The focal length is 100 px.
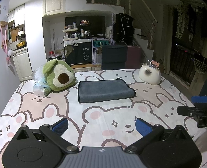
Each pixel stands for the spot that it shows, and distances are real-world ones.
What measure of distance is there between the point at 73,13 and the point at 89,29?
54.2 cm

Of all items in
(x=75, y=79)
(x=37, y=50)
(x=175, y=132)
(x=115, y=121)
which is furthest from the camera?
(x=37, y=50)

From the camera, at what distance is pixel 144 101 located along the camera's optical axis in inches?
19.82

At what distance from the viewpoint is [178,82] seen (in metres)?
2.299

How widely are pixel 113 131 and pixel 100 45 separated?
203.0cm

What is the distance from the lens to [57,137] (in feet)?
0.221

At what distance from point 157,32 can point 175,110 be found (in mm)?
2961

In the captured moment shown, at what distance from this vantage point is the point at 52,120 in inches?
14.74

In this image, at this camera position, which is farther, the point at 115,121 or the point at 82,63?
the point at 82,63

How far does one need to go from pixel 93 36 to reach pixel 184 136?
2.549 m

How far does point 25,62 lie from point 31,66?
0.208 meters

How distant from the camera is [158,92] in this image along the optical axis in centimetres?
57.8

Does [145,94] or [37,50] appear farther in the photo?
[37,50]

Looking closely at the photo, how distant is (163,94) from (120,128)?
385mm

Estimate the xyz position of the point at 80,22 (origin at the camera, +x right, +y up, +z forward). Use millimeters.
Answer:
(-474, 1352, 1867)

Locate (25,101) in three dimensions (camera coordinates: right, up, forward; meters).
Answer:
(-0.461, -0.086, 0.464)

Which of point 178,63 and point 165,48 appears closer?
point 178,63

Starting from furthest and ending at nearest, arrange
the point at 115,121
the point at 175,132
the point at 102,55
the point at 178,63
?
the point at 178,63
the point at 102,55
the point at 115,121
the point at 175,132

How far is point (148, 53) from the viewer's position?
7.827 feet

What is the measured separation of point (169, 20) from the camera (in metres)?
2.114

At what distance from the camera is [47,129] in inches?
3.06

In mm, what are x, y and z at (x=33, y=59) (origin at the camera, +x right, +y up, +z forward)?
(-1546, 590, 1839)

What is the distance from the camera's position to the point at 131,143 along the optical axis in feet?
0.987
